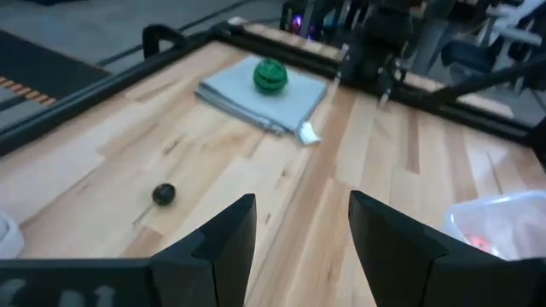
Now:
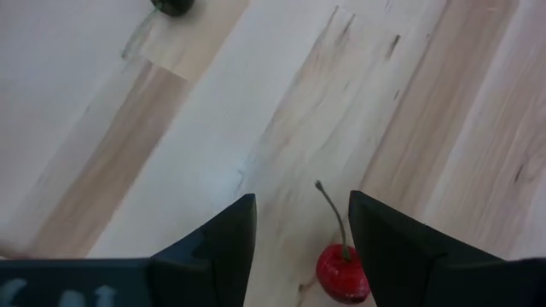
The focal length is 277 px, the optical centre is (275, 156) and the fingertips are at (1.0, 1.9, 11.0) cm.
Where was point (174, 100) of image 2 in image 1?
[156, 245]
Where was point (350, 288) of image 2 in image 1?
out of view
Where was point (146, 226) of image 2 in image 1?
out of view
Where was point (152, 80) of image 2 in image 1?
[146, 235]
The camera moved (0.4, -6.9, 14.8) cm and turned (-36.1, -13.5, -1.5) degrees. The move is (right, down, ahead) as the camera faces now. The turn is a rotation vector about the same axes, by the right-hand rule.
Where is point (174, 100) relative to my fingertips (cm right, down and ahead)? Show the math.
In image 1: (156, 245)
Lens distortion: small
With the camera's turn undone = (156, 245) rotated by (36.1, 13.5, 1.5) degrees = (229, 62)
Shift in x = 229 − 174 = 55 px
Pixels from centre = 229 − 275 = -46 px
Depth = (focal length × move right − pixels from centre × move ahead) / shift = (277 × 0.4 − (-46) × 14.8) / 55 = (110.8 − (-680.8)) / 55 = 791.6 / 55 = 14.4 cm
Right of the camera = (x − centre x) × depth / focal length = (174 − 275) × 14.4 / 277 = -5.3 cm
Down from the camera = (y − centre y) × depth / focal length = (100 − 156) × 14.4 / 277 = -2.9 cm
From the fingertips = (right, down, depth) − fingertips = (-5.3, -2.9, 14.4) − (1.0, 1.9, 11.0) = (-6.3, -4.8, 3.4) cm
Between the fingers? no
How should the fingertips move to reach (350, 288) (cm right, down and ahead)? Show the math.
In image 1: out of view, so can't triangulate
Depth ≈ 11.1 cm
Right of the camera = (x − centre x) × depth / focal length = (350 − 275) × 11.1 / 277 = 3.0 cm
Down from the camera = (y − centre y) × depth / focal length = (288 − 156) × 11.1 / 277 = 5.3 cm
From the fingertips = (right, down, depth) − fingertips = (3.0, 5.3, 11.1) − (1.0, 1.9, 11.0) = (2.0, 3.4, 0.1) cm
Between the fingers? no
